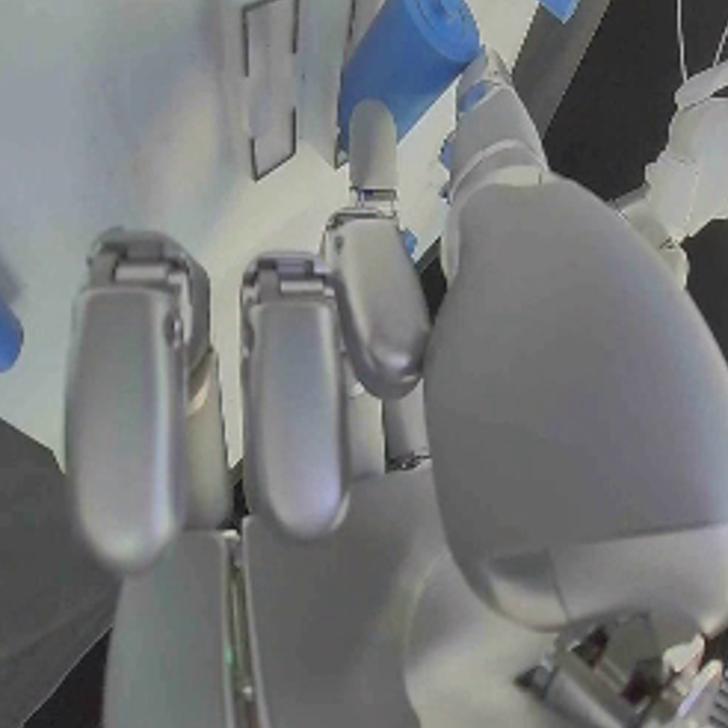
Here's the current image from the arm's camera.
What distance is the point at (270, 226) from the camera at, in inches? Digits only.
6.9
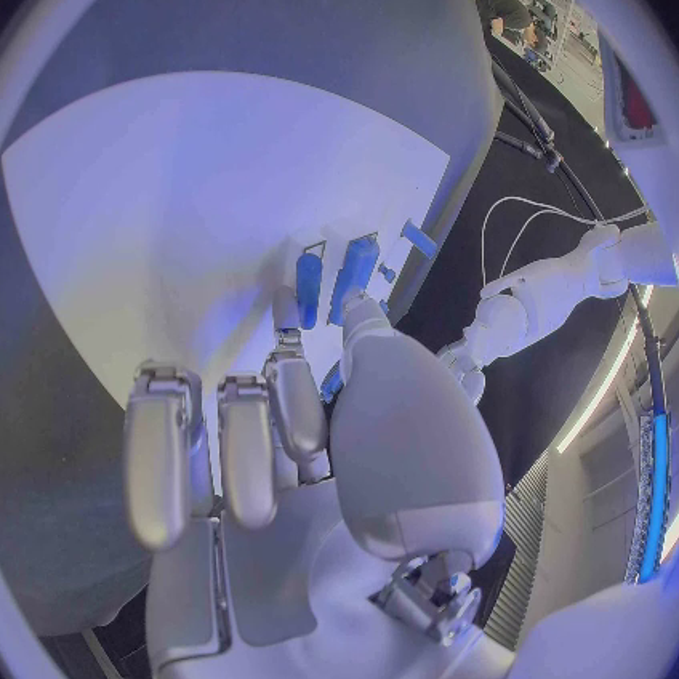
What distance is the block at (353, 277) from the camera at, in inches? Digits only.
6.0
